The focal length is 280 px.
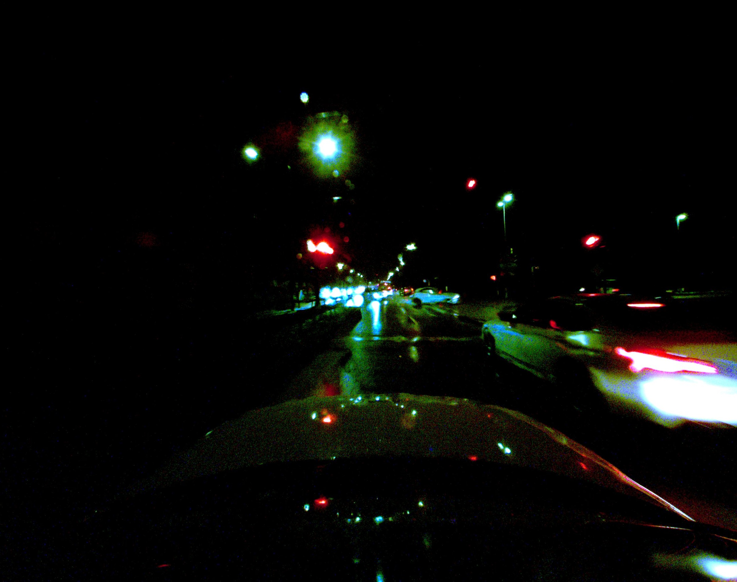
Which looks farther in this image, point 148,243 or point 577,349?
point 148,243

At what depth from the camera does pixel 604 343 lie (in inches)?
119

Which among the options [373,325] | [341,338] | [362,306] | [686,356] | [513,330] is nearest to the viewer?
[686,356]

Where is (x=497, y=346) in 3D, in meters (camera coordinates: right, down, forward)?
(2.54, 1.16, 5.65)

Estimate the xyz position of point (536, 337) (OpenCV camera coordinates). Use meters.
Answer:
(2.46, 0.72, 4.17)

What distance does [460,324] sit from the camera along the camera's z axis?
38.0 ft

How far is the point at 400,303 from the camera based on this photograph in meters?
26.2

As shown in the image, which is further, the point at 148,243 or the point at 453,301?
the point at 453,301

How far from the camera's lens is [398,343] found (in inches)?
301

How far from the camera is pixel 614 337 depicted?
2.96 meters

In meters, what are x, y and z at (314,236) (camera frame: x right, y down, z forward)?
(-2.62, -2.33, 12.30)

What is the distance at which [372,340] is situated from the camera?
8.39 meters

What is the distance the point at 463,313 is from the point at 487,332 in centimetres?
1015

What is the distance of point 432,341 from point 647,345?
18.0 ft

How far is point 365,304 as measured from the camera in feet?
84.3

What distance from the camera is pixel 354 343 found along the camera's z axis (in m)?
7.72

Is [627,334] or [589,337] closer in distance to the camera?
[627,334]

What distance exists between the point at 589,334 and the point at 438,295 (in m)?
20.2

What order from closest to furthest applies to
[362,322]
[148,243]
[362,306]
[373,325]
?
[148,243]
[373,325]
[362,322]
[362,306]

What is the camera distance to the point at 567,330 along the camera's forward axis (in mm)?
3626

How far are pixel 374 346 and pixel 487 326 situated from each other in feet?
9.47

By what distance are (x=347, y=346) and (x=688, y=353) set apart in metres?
6.15

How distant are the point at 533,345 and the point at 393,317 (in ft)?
33.9
